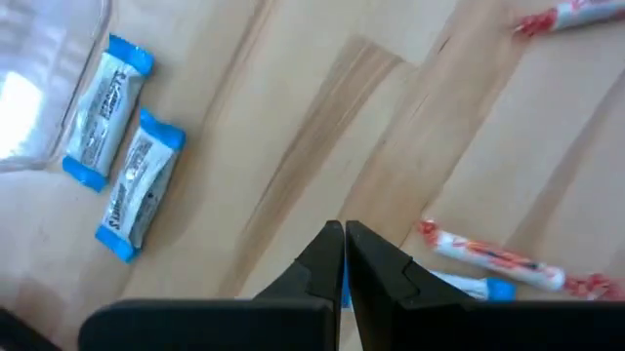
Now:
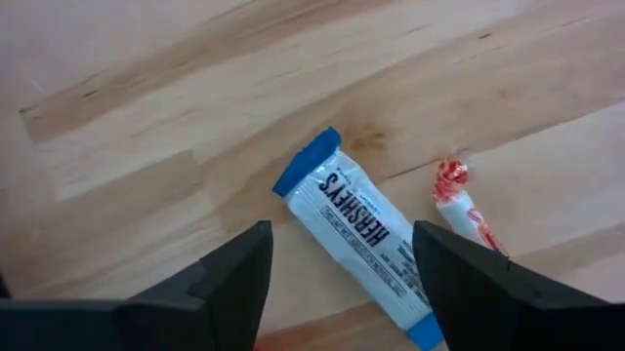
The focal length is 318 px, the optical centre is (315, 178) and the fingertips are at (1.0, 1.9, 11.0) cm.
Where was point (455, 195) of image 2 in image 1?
[438, 240]
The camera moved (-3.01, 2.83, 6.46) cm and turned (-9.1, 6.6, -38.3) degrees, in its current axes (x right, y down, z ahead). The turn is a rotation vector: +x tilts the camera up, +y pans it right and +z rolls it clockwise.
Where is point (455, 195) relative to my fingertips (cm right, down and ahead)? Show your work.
Match in image 1: (438, 240)
Lens distortion: small
With the camera's turn undone = (438, 240) rotated by (9.1, -6.6, 38.3) degrees = (352, 238)
Disparity in x = 352 − 455 = -103 px
Pixels from centre = 352 − 315 = 37 px
Depth = (focal length × move right − pixels from centre × move ahead) / disparity = (318 × (-3.01) − 37 × 6.46) / (-103) = (-957.18 − 239.02) / (-103) = -1196.2 / (-103) = 11.6 cm
Right of the camera = (x − centre x) × depth / focal length = (455 − 315) × 11.6 / 318 = 5.1 cm
Down from the camera = (y − centre y) × depth / focal length = (195 − 178) × 11.6 / 318 = 0.6 cm
Offset = (right, down, depth) − fingertips = (5.1, 0.6, 11.6) − (1.0, 1.9, 11.0) = (4.1, -1.3, 0.6) cm
Is that point where the fingertips would close? maybe
